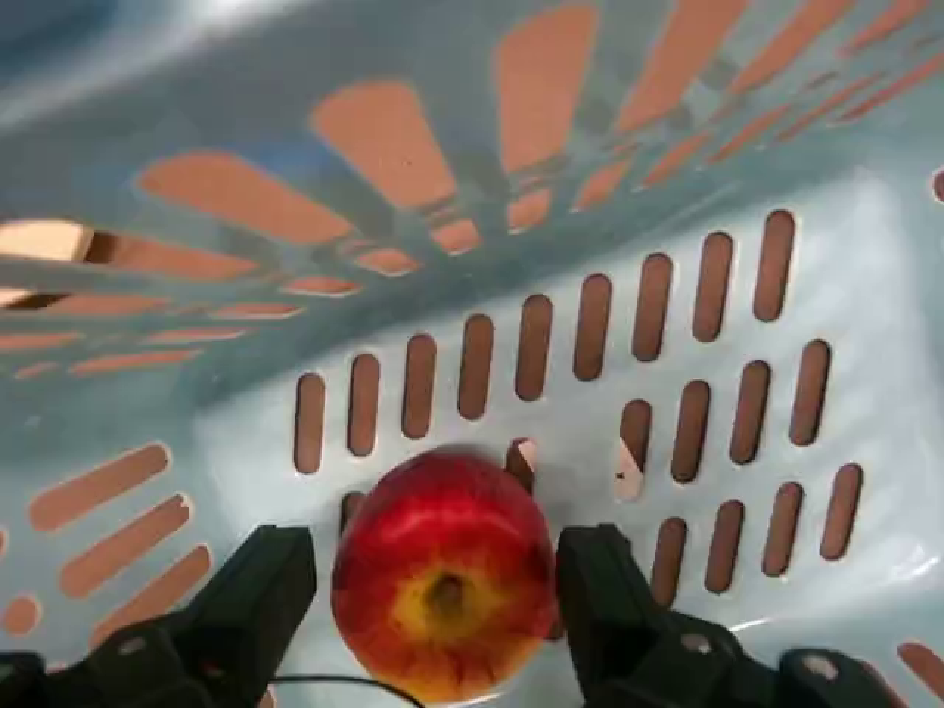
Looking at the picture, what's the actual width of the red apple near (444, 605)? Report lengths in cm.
6.5 cm
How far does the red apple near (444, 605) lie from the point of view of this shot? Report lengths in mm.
158 mm
